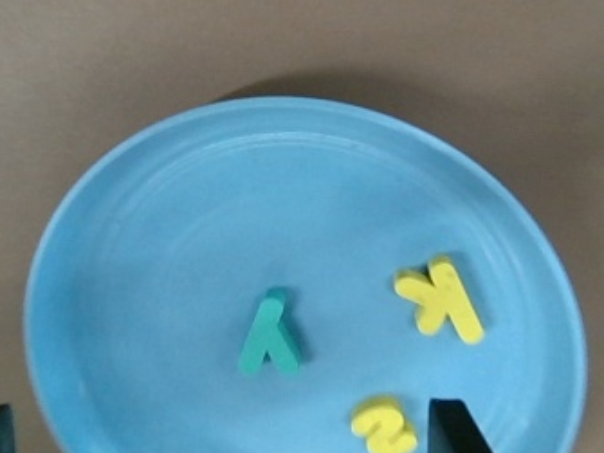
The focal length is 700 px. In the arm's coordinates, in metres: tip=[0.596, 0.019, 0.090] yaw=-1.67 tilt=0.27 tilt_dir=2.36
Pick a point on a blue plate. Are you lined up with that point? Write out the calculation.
Blue plate: at (240, 197)
Where the gripper would land: (285, 244)
Offset right in the picture ≈ -0.016 m
Offset up in the picture ≈ 0.018 m
Picture right, in the arm's axes = (cos(yaw), sin(yaw)) = (cos(-1.67), sin(-1.67)) = (-0.099, -0.995)
Picture up, in the arm's axes = (-sin(yaw), cos(yaw)) = (0.995, -0.099)
Move = offset right × picture right + offset up × picture up = -0.016 × (-0.099, -0.995) + 0.018 × (0.995, -0.099) = (0.019, 0.014) m
Target = tip + move = (0.596, 0.019) + (0.019, 0.014) = (0.615, 0.033) m
Length of the move = √(0.019² + 0.014²) = 0.024 m
Lined up (within 0.02 m)? 0.024 ≥ 0.02, so no
